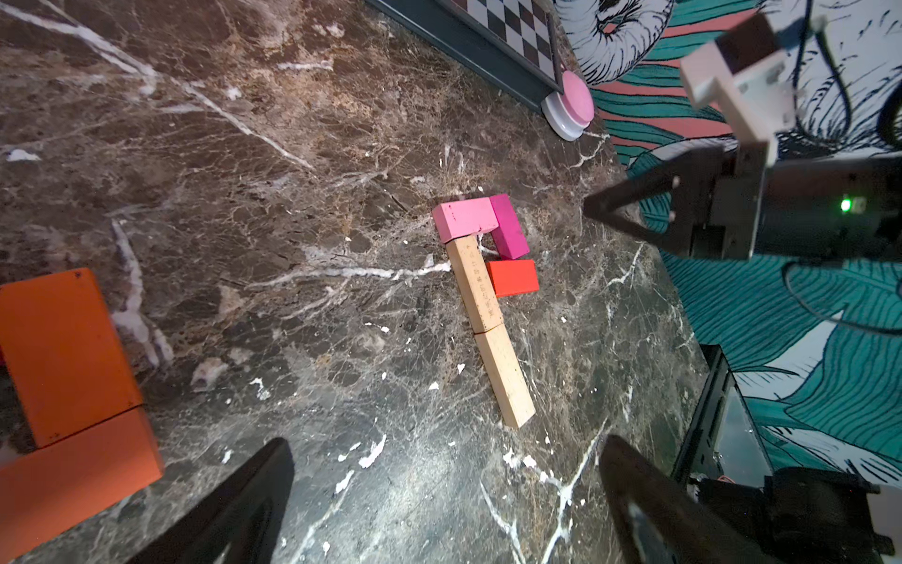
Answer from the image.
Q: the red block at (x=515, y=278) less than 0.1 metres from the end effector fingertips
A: No
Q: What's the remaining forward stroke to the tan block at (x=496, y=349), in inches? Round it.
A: 6
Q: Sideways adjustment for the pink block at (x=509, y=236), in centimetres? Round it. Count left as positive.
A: -6
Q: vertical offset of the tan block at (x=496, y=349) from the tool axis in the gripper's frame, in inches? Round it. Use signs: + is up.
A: -3
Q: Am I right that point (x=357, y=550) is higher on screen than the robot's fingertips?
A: No
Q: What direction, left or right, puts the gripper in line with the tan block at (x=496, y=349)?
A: right
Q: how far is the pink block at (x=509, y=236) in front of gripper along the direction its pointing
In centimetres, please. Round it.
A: 22
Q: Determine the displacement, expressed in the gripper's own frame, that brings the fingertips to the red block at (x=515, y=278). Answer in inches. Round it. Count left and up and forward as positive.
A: (-3, -2, 8)
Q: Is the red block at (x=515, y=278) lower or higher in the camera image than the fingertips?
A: Higher
